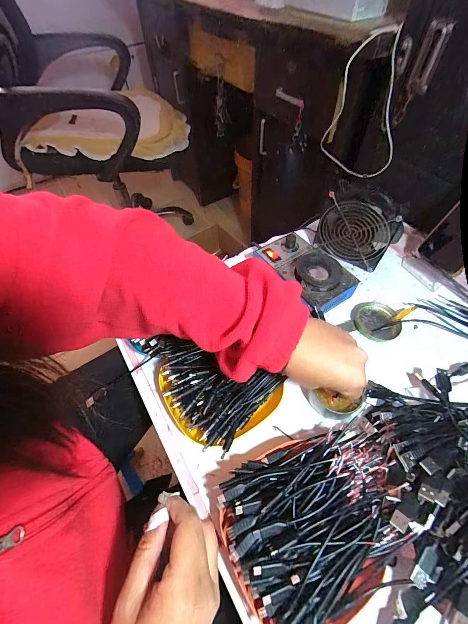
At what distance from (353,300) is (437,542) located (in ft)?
1.005

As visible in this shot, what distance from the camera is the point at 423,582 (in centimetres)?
24.0

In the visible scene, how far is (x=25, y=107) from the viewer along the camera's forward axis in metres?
0.717

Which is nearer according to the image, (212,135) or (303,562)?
(303,562)

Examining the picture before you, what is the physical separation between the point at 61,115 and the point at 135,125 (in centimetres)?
41.4

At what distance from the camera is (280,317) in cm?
24.6

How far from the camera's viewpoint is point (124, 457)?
2.561ft

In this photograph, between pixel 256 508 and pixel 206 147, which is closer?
pixel 256 508

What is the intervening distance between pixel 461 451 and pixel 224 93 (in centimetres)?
110.4

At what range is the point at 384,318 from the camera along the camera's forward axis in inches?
17.10

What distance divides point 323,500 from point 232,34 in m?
1.029

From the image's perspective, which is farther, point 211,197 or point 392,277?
point 211,197

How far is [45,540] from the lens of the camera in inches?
8.16

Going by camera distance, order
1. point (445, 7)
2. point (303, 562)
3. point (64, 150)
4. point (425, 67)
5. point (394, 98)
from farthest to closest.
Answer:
point (64, 150)
point (394, 98)
point (425, 67)
point (445, 7)
point (303, 562)

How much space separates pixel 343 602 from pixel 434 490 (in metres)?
0.122

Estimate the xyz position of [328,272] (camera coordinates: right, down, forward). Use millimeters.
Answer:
(140, -59, 418)

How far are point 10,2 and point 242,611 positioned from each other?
1.529 metres

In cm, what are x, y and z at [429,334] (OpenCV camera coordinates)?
(29.1, 3.4, 41.8)

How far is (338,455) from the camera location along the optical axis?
0.921ft

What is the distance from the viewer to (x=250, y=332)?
24.7 cm

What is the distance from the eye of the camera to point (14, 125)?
766mm

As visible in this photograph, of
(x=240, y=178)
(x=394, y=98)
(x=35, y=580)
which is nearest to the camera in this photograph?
(x=35, y=580)

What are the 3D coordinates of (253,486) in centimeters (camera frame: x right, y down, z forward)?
(1.9, 17.2, 27.7)
